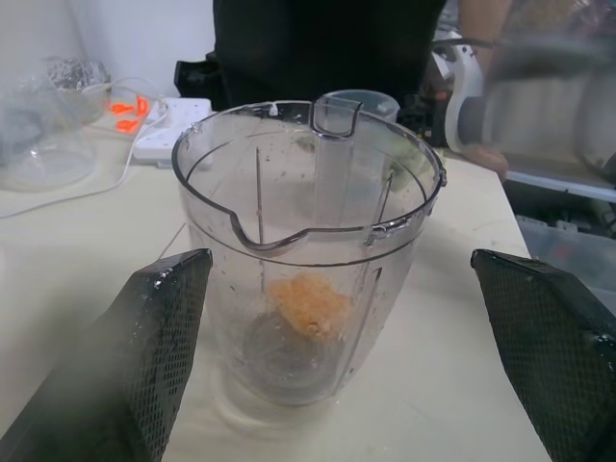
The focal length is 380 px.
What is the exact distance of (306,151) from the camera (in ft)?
0.774

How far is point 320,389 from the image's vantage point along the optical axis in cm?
24.9

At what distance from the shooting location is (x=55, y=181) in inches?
17.34

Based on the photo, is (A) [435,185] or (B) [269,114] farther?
(B) [269,114]

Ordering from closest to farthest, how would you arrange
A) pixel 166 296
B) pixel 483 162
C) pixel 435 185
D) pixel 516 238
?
pixel 166 296 → pixel 435 185 → pixel 516 238 → pixel 483 162

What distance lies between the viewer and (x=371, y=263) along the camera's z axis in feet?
0.505

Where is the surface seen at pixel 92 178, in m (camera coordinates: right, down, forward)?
(-0.255, -0.063, 0.459)

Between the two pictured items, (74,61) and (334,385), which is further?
(74,61)

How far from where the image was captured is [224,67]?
2.410 feet

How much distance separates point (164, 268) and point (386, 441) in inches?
8.78

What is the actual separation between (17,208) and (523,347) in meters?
0.482

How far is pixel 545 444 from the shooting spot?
2.77 inches

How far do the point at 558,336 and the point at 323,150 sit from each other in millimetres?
184

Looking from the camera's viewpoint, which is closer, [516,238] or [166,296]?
[166,296]

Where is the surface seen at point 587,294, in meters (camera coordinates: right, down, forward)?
(0.052, 0.012, 0.068)

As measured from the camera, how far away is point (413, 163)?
0.194m

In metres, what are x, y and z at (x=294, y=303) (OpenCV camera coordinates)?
(-0.004, 0.033, 0.174)

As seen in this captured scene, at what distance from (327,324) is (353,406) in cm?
10.3

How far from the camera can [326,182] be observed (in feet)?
0.801

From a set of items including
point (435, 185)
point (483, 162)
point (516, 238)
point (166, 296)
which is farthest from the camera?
point (483, 162)

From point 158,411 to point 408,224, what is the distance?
0.107m

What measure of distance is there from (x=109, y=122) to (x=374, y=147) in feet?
1.646

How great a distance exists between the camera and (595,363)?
5.8 centimetres
